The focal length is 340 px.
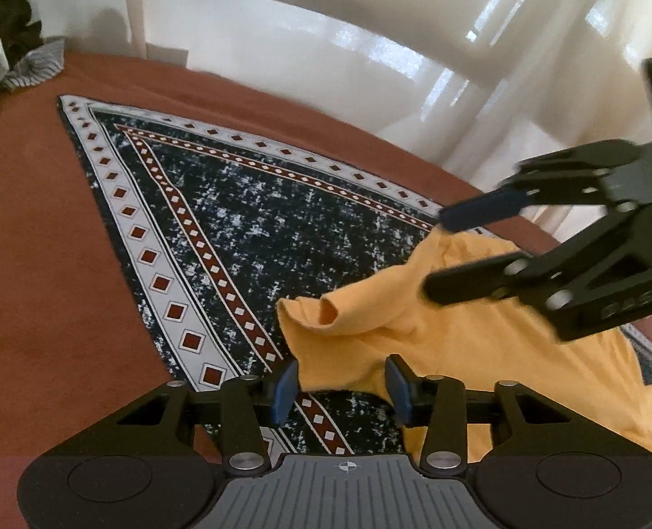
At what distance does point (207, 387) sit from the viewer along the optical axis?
5.98 inches

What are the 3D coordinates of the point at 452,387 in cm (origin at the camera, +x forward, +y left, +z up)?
(9.3, -3.9, -3.7)

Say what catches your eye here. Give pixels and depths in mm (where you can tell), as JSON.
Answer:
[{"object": "patterned cloth", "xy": [250, 230], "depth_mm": 217}, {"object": "sleeve", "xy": [317, 313], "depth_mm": 164}, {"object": "yellow shirt", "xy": [466, 351], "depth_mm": 207}, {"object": "brown bed cover", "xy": [39, 257]}]

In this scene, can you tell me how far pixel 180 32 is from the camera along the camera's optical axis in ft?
1.09

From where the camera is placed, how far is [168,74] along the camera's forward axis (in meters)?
0.34

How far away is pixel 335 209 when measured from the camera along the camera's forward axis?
0.860 feet

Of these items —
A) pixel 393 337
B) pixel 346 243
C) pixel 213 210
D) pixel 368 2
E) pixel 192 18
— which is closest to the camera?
pixel 393 337

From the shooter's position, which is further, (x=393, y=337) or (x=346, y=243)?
(x=346, y=243)

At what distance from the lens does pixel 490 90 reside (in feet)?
1.04

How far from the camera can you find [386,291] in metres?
0.17

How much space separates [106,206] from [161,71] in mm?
255

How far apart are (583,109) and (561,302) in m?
0.37

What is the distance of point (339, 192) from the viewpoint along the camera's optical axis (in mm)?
277

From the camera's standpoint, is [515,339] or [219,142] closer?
[515,339]

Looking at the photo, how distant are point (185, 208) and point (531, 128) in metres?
0.39

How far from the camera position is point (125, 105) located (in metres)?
0.26

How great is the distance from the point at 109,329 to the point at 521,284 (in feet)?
0.63

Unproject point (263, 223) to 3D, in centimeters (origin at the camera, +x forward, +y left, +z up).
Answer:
(22.9, 4.3, 2.9)
